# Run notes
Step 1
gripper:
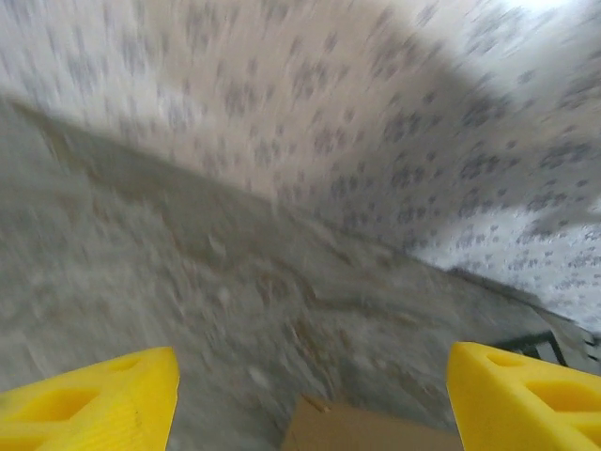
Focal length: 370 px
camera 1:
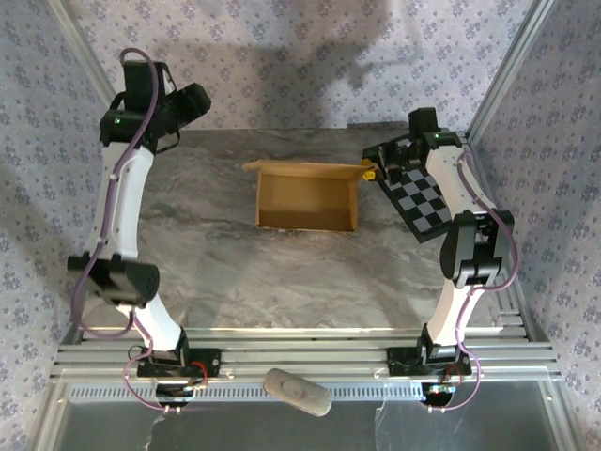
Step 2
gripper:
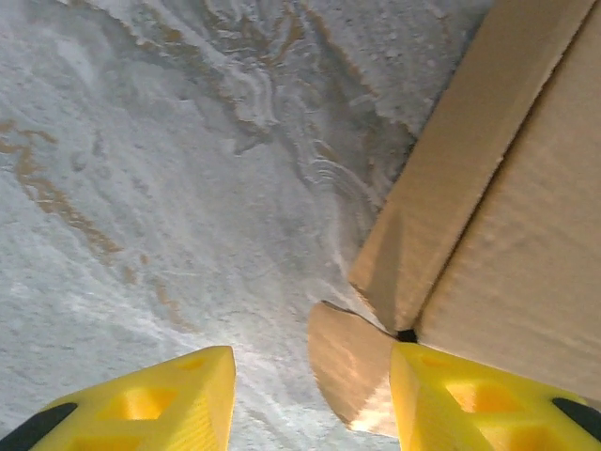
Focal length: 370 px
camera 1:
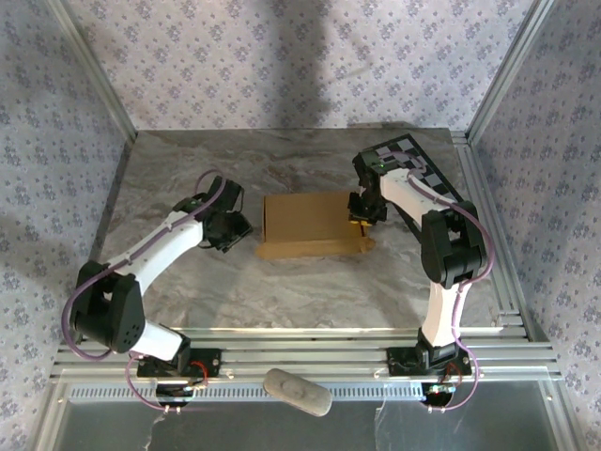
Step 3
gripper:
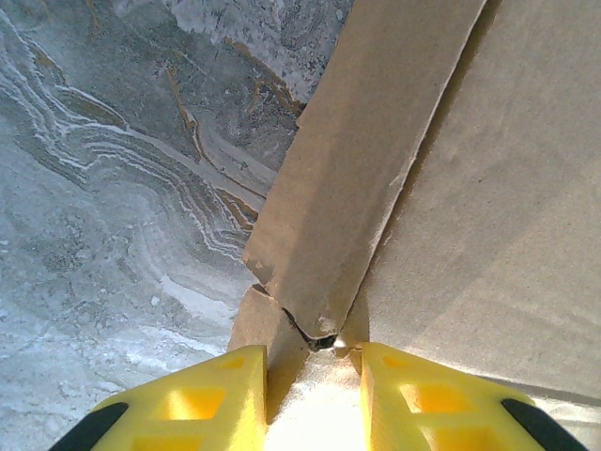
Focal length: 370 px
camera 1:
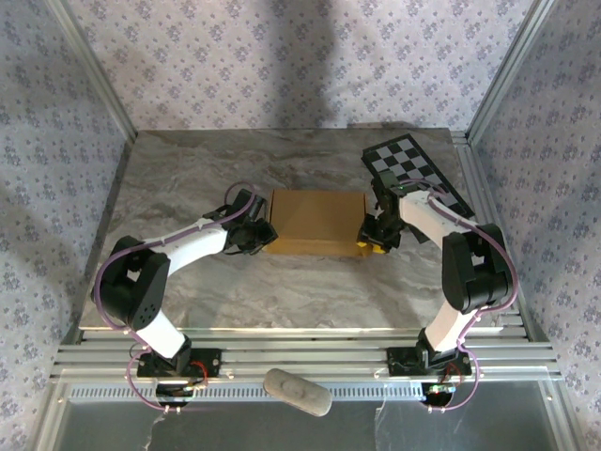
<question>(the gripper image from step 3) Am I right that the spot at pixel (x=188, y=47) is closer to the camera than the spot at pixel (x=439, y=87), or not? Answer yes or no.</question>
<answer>no</answer>
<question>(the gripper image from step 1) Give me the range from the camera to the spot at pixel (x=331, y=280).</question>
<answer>That's 22.0 inches.</answer>
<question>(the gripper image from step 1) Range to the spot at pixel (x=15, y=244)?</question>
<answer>Maybe 16.0 inches.</answer>
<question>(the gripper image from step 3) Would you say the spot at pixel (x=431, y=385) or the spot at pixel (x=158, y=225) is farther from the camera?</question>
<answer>The spot at pixel (x=158, y=225) is further away.</answer>
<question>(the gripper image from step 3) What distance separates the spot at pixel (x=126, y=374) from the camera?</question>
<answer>About 4.5 inches.</answer>
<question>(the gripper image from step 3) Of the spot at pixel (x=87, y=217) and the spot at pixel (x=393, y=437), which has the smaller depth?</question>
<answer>The spot at pixel (x=393, y=437) is closer.</answer>
